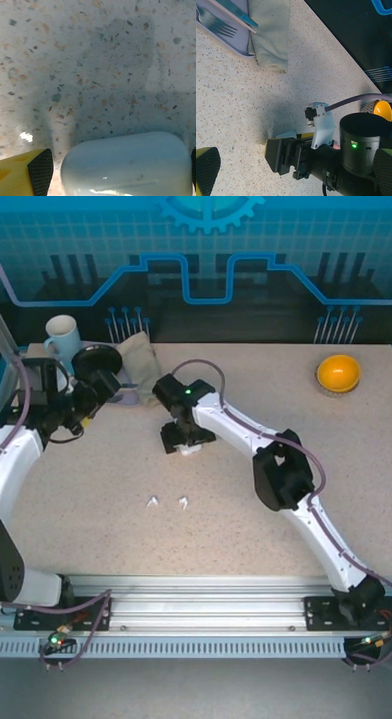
Query: Give the distance from the end effector fingertips to the white charging case @ x=127, y=165. Report lengths in mm. Just the number.
Result: 13
